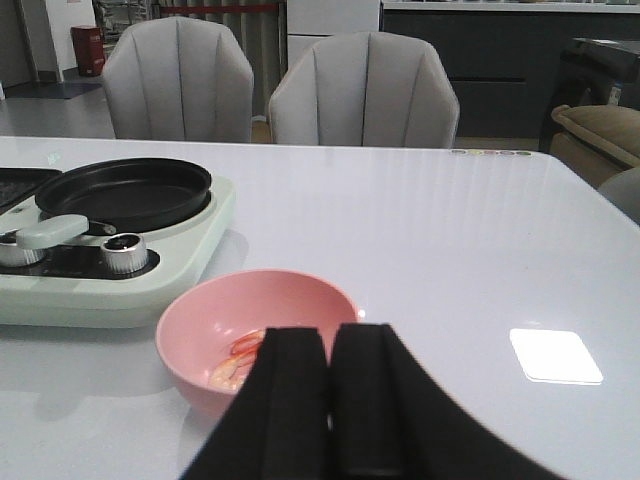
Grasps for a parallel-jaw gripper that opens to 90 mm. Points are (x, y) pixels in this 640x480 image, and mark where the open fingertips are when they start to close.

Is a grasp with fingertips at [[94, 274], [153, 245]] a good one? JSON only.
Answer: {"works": true}

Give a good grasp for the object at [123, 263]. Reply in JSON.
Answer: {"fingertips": [[87, 266], [161, 253]]}

